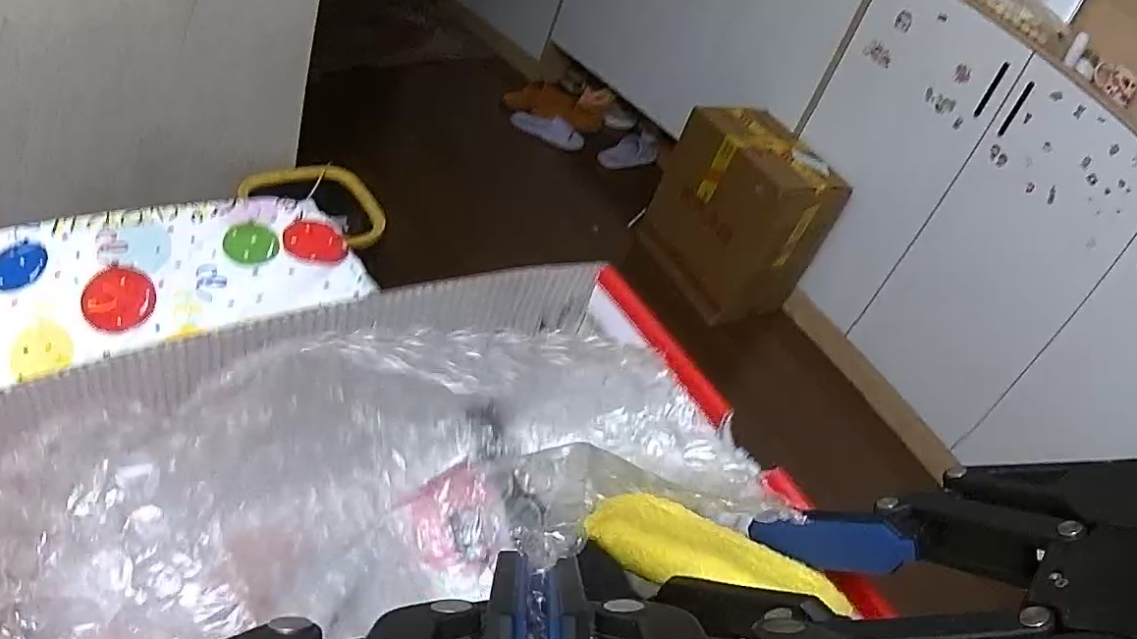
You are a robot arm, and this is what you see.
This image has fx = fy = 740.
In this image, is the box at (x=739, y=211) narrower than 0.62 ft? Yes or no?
no
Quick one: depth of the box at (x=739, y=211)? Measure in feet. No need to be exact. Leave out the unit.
5
